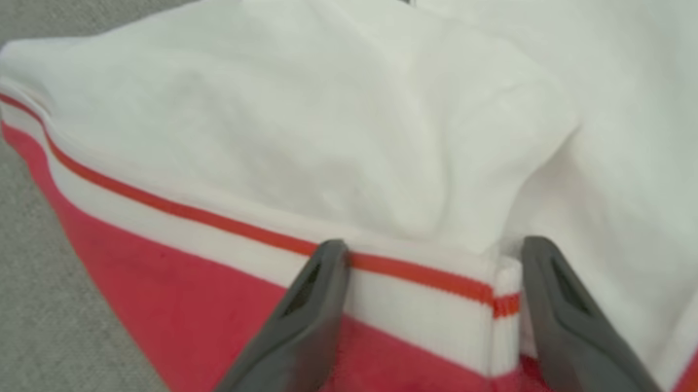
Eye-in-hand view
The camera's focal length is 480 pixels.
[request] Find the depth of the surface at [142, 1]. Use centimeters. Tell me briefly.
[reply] 20cm.
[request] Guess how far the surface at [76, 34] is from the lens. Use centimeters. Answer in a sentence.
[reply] That's 20cm.
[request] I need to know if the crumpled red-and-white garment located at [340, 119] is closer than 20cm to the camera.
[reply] yes
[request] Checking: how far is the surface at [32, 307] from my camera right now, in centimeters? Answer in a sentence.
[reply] The depth is 15cm.
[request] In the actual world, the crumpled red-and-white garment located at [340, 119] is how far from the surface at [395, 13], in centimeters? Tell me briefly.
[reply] Roughly 4cm.
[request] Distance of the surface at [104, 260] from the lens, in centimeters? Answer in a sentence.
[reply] It's 14cm away.
